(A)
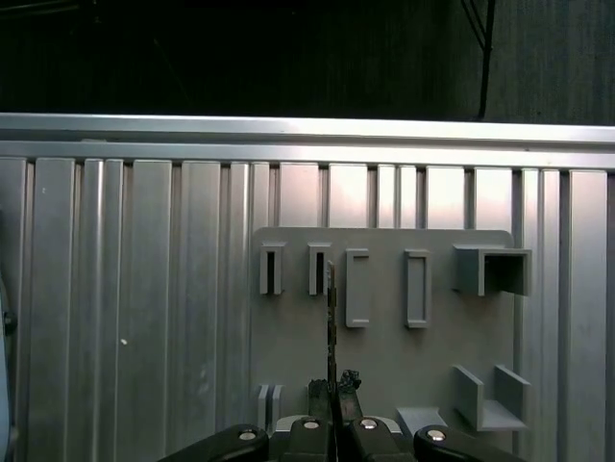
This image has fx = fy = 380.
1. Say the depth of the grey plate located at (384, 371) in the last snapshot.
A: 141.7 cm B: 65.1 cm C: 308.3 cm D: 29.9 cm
D
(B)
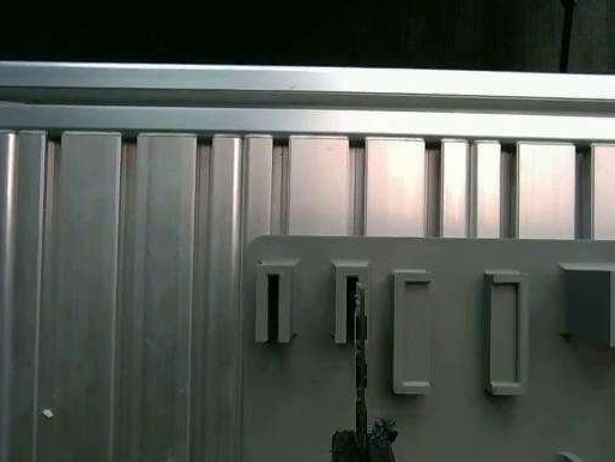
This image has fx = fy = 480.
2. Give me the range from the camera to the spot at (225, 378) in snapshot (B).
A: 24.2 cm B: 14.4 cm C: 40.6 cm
A
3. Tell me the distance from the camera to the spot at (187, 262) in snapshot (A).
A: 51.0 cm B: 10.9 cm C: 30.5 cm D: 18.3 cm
C
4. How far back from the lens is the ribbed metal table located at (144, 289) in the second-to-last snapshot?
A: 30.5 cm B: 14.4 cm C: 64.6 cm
A
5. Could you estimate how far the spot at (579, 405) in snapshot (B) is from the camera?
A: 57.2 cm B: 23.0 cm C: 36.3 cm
B
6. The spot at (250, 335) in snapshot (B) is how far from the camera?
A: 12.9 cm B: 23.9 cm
B
